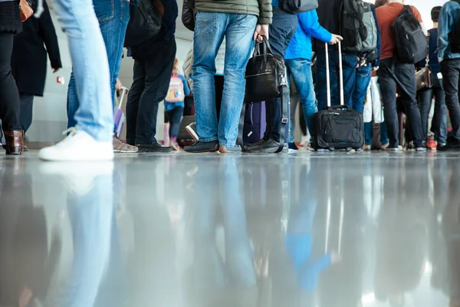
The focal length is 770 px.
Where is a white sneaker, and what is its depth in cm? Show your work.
Position in the image: (78, 148)
Opposite edges: (40, 150), (113, 147)
Span in pixels = √((113 − 40)² + (150 − 147)²) = 73 px
Real span ≈ 32.7 cm
Distance = focal length × real span ÷ span in pixels = 770 × 32.7 ÷ 73 = 344.9 cm
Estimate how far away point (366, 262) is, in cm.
229.1
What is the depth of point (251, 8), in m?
4.85
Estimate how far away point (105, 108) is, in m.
3.55
